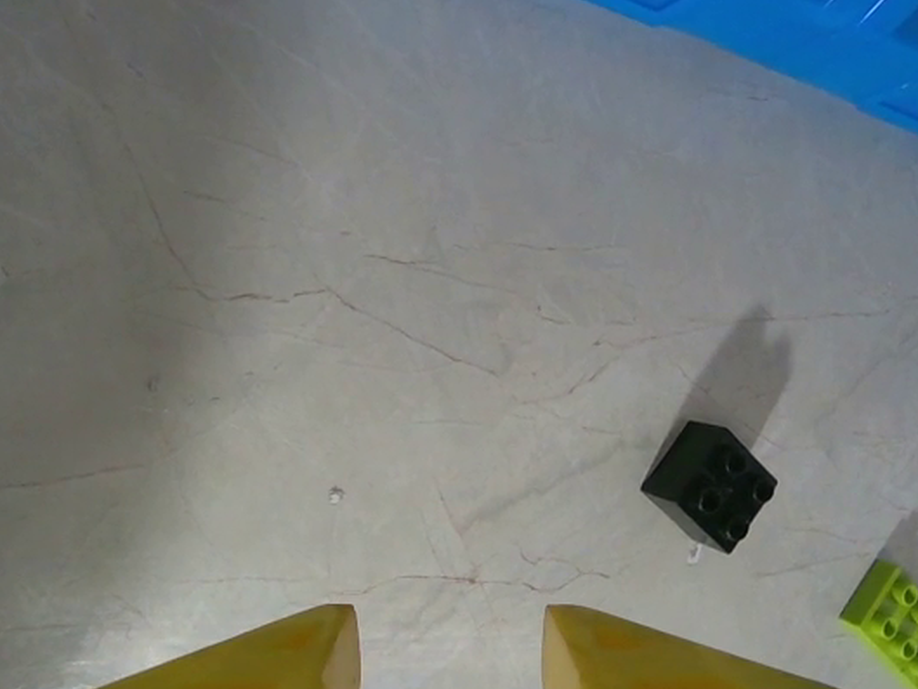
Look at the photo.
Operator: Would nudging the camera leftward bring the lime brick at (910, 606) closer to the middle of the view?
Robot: no
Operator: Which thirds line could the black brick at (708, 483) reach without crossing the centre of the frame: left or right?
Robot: right
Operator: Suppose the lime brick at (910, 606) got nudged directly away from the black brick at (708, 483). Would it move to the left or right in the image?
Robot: right
